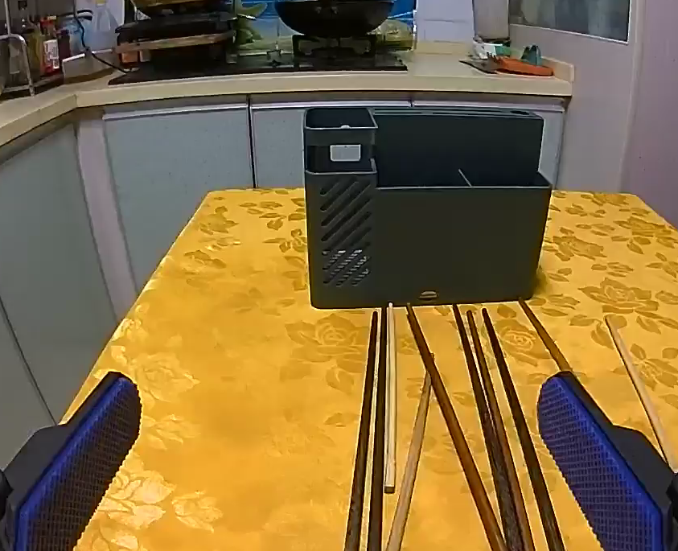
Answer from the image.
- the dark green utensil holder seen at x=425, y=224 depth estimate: 40.2 cm
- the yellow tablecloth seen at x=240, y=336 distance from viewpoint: 40.9 cm
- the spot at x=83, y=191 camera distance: 112.2 cm
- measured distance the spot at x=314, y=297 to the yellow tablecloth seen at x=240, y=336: 7.4 cm
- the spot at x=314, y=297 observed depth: 43.8 cm
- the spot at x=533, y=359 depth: 37.2 cm
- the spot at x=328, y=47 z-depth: 126.8 cm
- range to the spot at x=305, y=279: 48.8 cm
